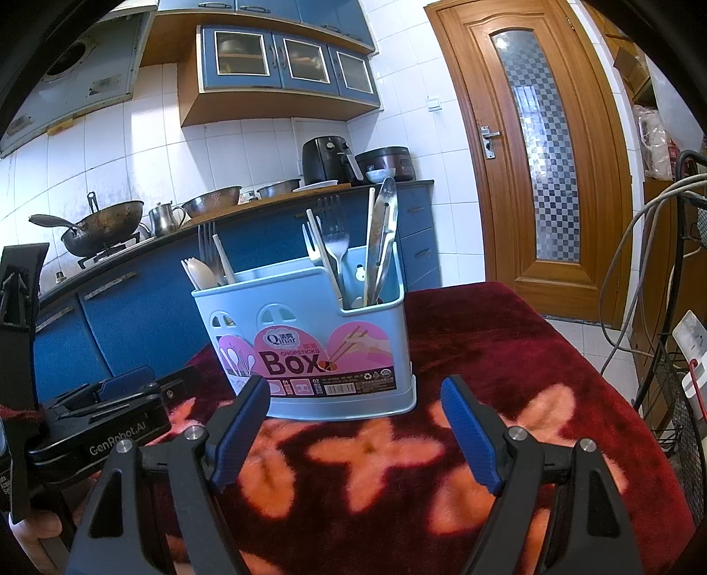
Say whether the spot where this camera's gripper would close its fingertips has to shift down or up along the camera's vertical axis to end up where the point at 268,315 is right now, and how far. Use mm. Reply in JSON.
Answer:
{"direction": "up", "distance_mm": 30}

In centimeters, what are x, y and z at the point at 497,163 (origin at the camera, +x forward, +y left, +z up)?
(111.8, -74.1, 74.2)

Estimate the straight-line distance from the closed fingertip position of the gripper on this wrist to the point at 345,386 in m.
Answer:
0.103

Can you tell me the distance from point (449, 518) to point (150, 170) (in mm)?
1354

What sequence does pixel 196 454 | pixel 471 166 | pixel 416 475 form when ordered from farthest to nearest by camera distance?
pixel 471 166
pixel 416 475
pixel 196 454

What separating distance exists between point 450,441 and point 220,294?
0.737 ft

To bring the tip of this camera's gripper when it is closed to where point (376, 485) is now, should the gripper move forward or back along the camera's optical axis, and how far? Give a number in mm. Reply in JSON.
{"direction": "forward", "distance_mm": 29}

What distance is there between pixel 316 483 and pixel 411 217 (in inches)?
52.72

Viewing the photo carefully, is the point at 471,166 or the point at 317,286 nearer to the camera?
the point at 317,286

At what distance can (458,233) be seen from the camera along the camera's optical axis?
1.458 m

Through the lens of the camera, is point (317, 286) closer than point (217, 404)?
Yes

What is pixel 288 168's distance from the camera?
4.346 feet

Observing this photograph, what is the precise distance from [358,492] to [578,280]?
1505 millimetres

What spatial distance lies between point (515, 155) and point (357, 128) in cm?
104.2

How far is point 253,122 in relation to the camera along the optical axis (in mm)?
1108

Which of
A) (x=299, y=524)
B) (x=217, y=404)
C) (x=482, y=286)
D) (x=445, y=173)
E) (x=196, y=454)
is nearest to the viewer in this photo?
(x=196, y=454)

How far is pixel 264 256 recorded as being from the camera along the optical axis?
0.763m

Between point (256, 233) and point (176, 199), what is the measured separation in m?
0.583

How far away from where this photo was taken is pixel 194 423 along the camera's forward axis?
0.250 m

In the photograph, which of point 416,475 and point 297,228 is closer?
point 416,475

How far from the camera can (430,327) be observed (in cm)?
36.9

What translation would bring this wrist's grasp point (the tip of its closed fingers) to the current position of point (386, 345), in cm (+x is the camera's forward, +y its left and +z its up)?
(8.1, -2.4, 0.7)

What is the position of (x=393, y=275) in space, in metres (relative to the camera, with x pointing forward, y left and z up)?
(0.232, -0.033, 0.027)

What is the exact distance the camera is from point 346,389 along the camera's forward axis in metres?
0.228

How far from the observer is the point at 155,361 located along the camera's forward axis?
54.8 cm

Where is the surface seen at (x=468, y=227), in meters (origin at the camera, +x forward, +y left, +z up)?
(1.402, -0.650, 0.455)

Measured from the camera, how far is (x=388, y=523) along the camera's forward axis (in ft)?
0.420
